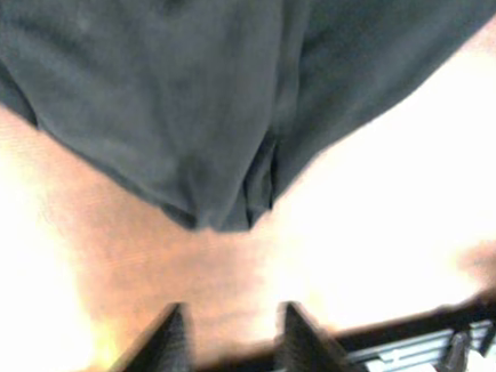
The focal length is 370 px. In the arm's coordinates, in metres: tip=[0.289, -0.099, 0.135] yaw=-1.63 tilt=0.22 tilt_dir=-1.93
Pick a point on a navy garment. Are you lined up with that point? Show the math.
Navy garment: at (197, 82)
Spot straight below the gripper: (185, 127)
Offset right in the picture ~ 0.008 m
Offset up in the picture ~ 0.025 m
Picture right, in the arm's axes = (cos(yaw), sin(yaw)) = (cos(-1.63), sin(-1.63)) = (-0.059, -0.998)
Picture up, in the arm's axes = (-sin(yaw), cos(yaw)) = (0.998, -0.059)
Move = offset right * picture right + offset up * picture up = 0.008 * (-0.059, -0.998) + 0.025 * (0.998, -0.059) = (0.024, -0.009) m
New position = tip + move = (0.289, -0.099) + (0.024, -0.009) = (0.313, -0.108) m
Distance to move = sqrt(0.024**2 + (-0.009)**2) = 0.026 m
Lined up (within 0.02 m)? 0.026 >= 0.02, so no
